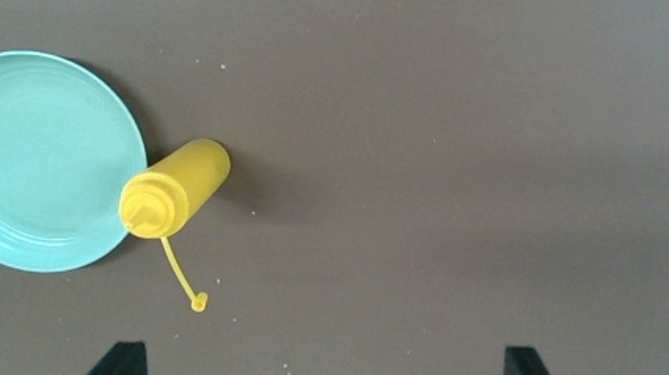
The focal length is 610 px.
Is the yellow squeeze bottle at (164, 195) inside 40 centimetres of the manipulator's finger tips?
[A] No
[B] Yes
[B] Yes
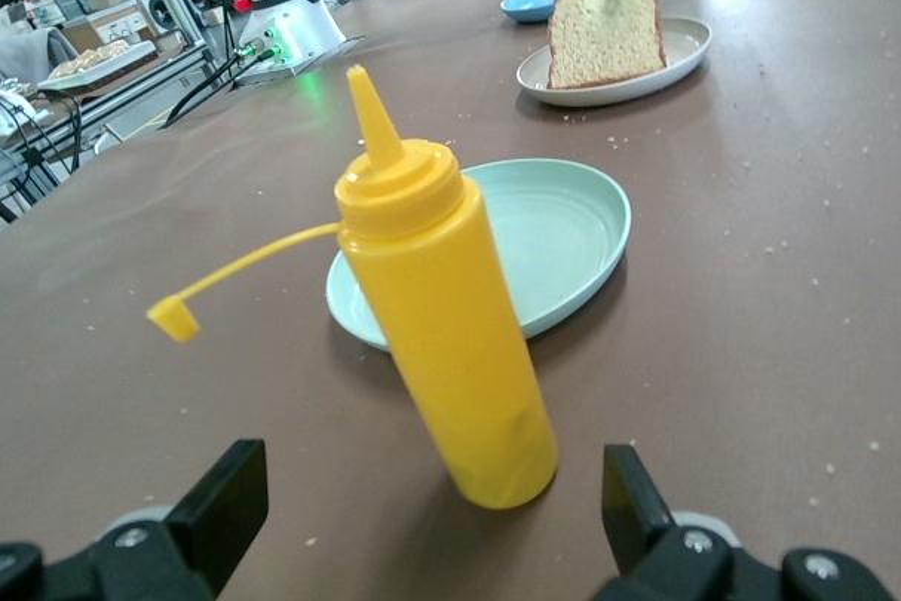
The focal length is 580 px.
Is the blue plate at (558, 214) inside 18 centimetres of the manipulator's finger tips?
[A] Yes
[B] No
[B] No
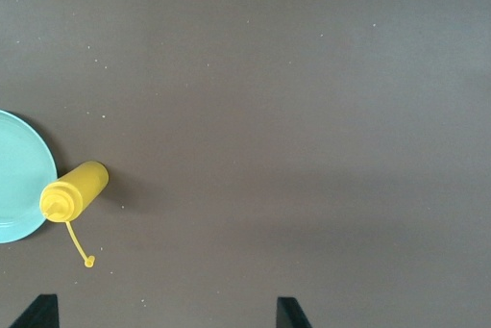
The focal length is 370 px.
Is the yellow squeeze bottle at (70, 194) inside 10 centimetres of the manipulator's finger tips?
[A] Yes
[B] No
[B] No
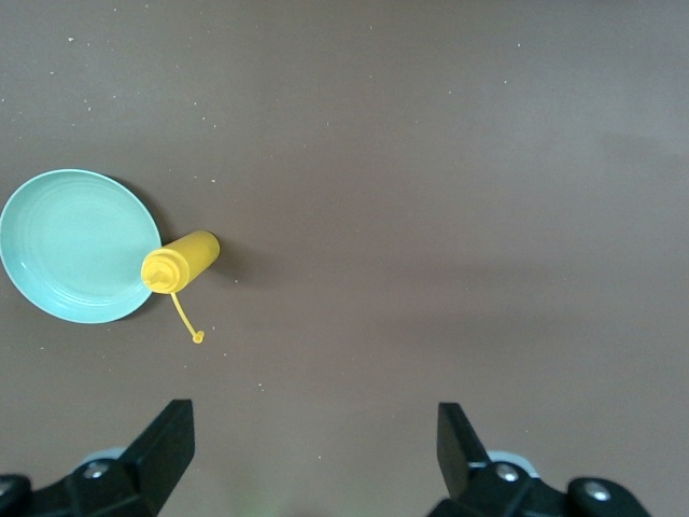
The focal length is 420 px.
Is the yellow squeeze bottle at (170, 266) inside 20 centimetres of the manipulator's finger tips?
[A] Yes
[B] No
[B] No
